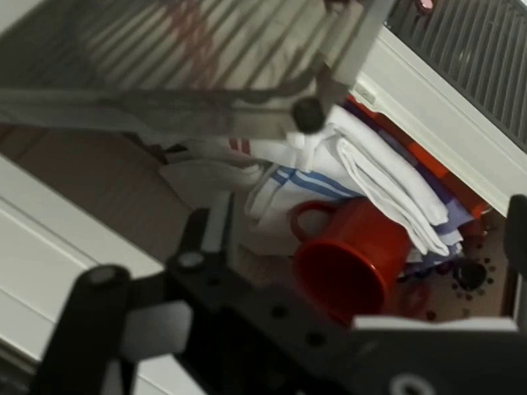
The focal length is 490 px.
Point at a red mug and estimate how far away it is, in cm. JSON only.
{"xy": [349, 262], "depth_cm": 43.2}
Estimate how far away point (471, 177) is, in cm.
39.4
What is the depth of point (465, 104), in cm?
41.6
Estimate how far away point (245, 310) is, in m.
0.092
